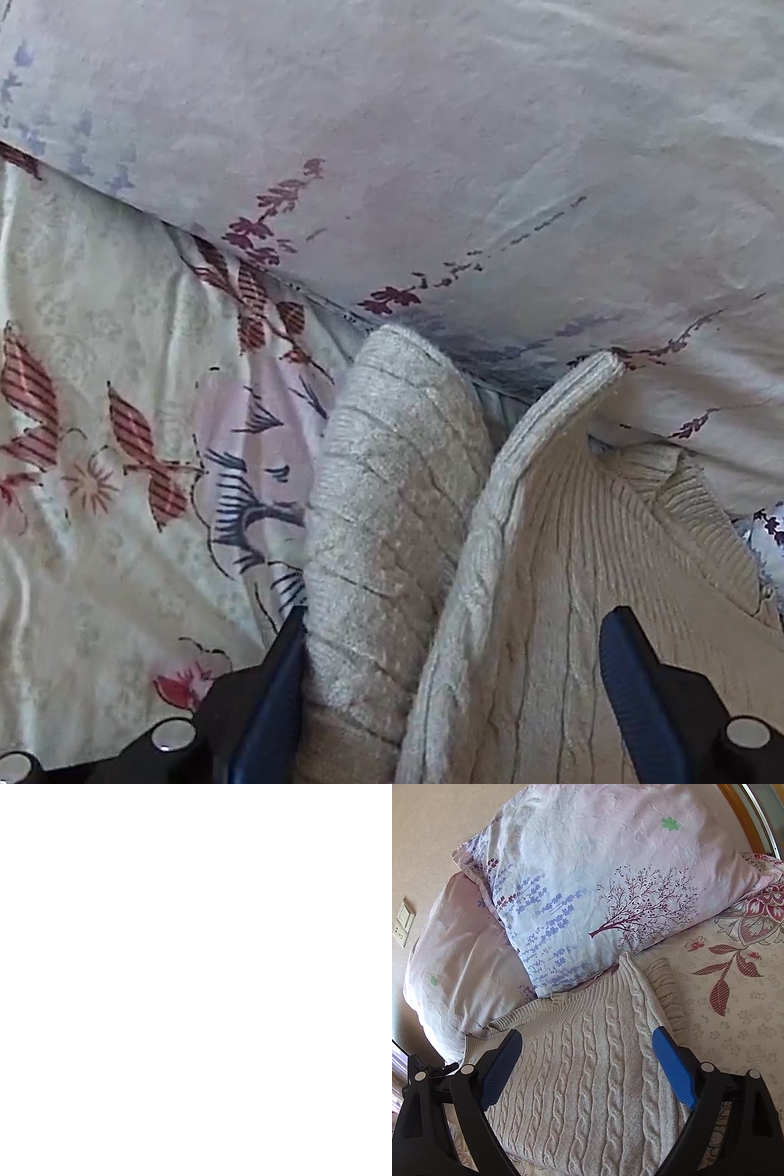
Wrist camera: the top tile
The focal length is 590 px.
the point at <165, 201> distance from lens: 0.123 m.
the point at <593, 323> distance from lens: 0.143 m.
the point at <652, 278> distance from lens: 0.128 m.
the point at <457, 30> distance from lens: 0.085 m.
